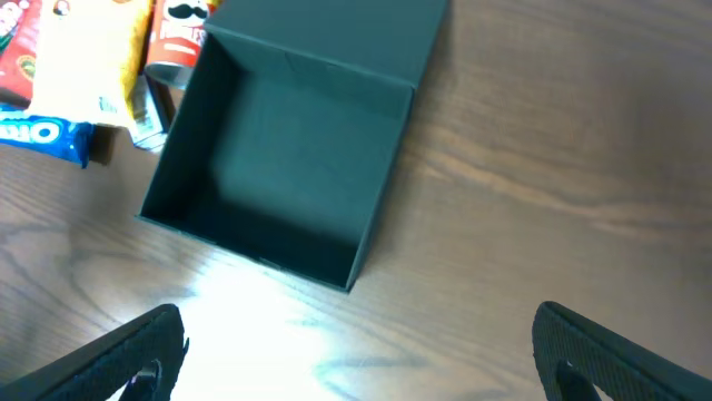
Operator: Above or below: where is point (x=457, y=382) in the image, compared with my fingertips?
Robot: Point (x=457, y=382) appears below the fingertips in the image.
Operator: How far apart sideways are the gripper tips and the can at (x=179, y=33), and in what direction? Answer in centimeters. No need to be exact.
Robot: For the fingers to line up with the can at (x=179, y=33), the hand should shift 17 cm to the left.
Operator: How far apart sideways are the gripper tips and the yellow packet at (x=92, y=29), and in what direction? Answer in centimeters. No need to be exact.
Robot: For the fingers to line up with the yellow packet at (x=92, y=29), the hand should shift 26 cm to the left.
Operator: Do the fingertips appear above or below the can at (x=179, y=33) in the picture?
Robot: In the picture, the fingertips are below the can at (x=179, y=33).
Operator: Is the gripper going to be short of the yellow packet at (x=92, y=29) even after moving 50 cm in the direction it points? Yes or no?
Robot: no
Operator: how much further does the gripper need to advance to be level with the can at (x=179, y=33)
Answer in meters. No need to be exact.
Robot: Along the tool axis, the can at (x=179, y=33) sits beyond the tool tip by 0.30 m.
